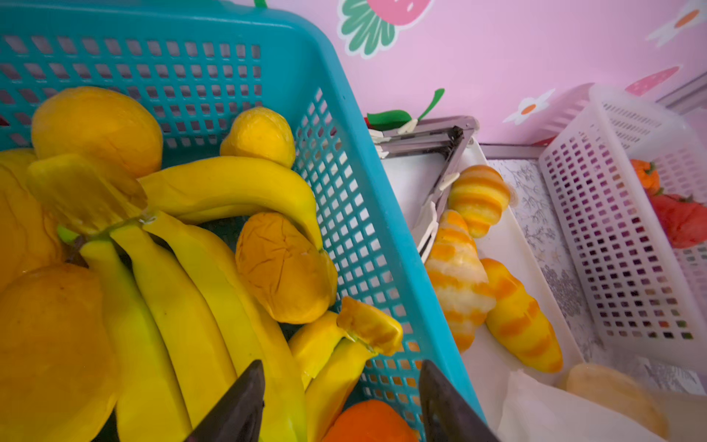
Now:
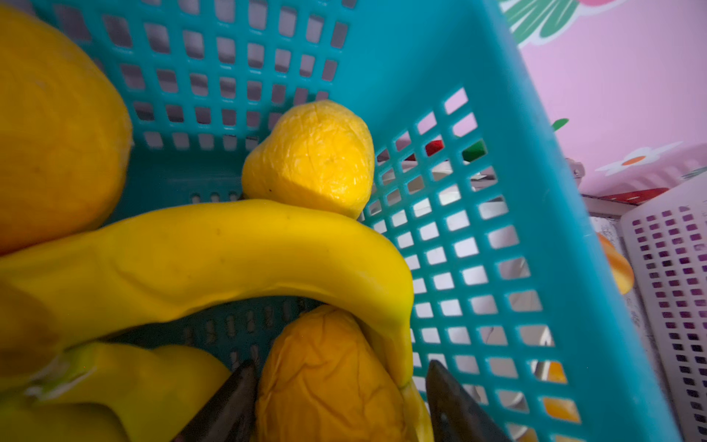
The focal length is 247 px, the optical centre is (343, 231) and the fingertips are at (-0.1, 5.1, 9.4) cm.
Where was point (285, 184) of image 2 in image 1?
[239, 151]
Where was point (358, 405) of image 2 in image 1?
[281, 237]
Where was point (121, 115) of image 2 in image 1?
[158, 128]
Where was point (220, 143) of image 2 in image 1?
[207, 140]
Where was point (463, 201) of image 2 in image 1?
[333, 157]
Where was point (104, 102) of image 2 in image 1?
[151, 123]
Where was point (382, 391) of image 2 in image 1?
[296, 237]
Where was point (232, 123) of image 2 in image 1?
[211, 127]
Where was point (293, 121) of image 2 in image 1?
[239, 120]
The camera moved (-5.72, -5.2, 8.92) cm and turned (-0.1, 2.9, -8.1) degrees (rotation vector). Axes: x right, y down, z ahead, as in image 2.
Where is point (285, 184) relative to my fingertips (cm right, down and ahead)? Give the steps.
In image 1: (239, 151)
Lens distortion: small, but non-square pixels can throw off triangulation
Depth ≈ 8.9 cm
Right of the camera = (x − centre x) × depth / focal length = (285 − 343) × 8.9 / 247 = -2.1 cm
Down from the camera = (y − centre y) × depth / focal length = (184 − 231) × 8.9 / 247 = -1.7 cm
From the fingertips = (right, down, depth) − fingertips = (-2.1, -1.7, 8.9) − (-0.1, 5.1, 9.4) = (-2.0, -6.8, -0.5) cm
Between the fingers? no
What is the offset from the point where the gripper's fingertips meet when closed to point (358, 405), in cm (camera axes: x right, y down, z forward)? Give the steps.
In image 1: (281, 237)
Lens distortion: small
Without the rotation = (281, 237) rotated by (0.1, -2.9, 8.1) degrees = (267, 227)
Shift in y = 227 − 405 = -178 px
Pixels from centre = 227 − 231 = -4 px
Depth = (focal length × move down − pixels from centre × move ahead) / shift = (247 × (-5.2) − (-4) × 8.92) / (-178) = (-1284.4 − (-35.68)) / (-178) = -1248.72 / (-178) = 7.0 cm
Right of the camera ≈ 0.4 cm
Down from the camera ≈ 4.6 cm
From the fingertips = (right, down, depth) − fingertips = (0.4, 4.6, 7.0) − (-0.1, 5.1, 9.4) = (0.5, -0.5, -2.4) cm
Between the fingers? maybe
